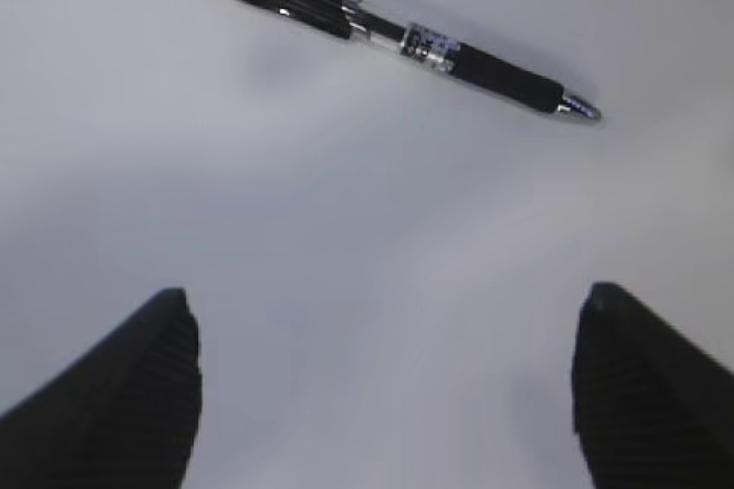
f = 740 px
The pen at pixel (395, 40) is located 14.0 cm from the end effector's fingertips.
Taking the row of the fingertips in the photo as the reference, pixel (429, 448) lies below it.
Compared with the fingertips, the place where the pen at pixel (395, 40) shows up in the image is higher.
